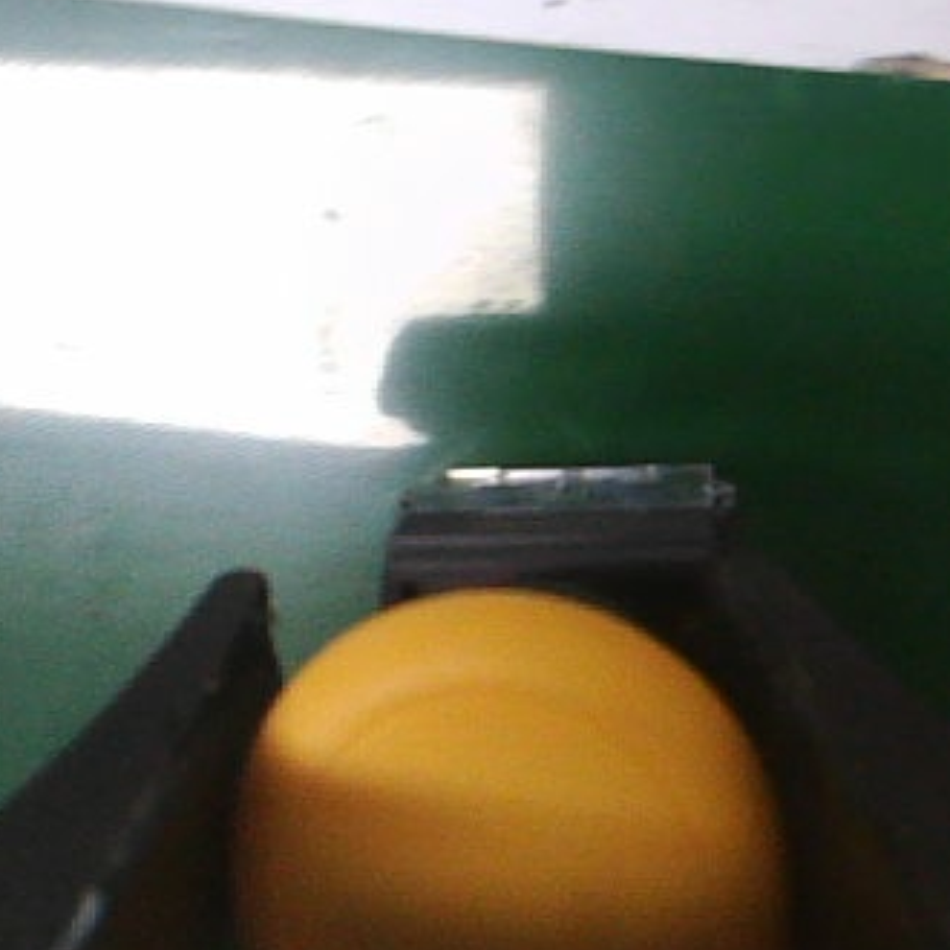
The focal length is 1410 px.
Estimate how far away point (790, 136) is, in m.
0.202
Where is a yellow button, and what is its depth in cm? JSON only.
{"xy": [508, 810], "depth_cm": 8.6}
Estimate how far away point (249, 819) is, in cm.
9.0
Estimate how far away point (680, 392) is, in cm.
20.1
